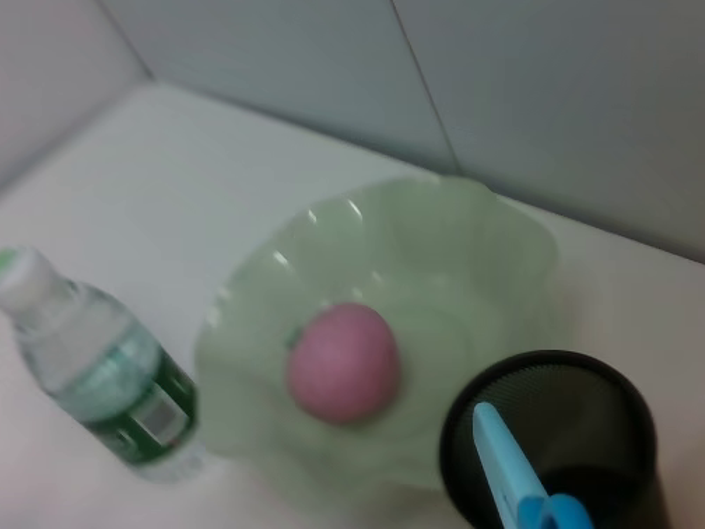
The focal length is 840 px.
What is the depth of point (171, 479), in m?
0.501
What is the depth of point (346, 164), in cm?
66.2
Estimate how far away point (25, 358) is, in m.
0.437
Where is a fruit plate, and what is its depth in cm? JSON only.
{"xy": [434, 252], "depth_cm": 53.0}
